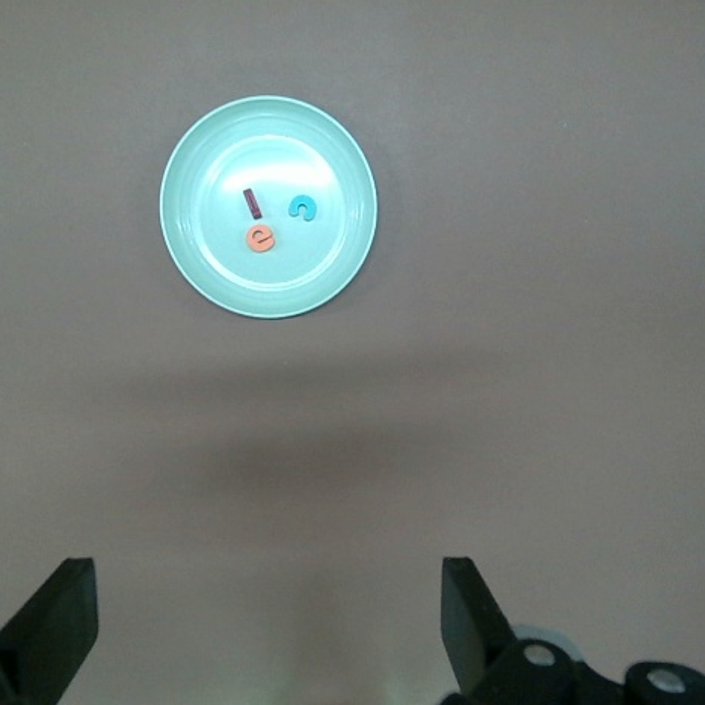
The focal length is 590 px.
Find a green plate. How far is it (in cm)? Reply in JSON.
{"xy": [213, 147], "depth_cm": 53.7}
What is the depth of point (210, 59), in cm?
53.0
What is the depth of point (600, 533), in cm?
62.3
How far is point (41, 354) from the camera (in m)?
0.578
